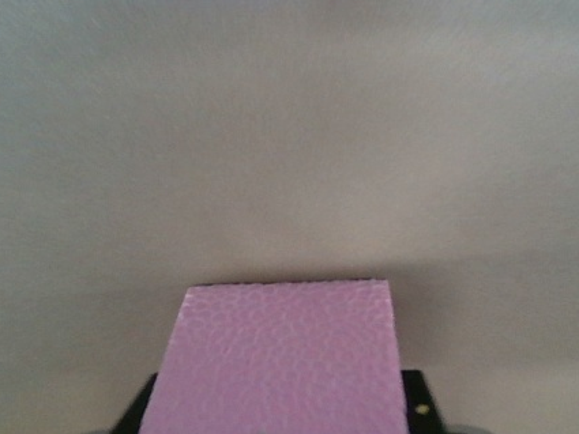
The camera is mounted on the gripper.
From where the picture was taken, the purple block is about 11.5 centimeters away.
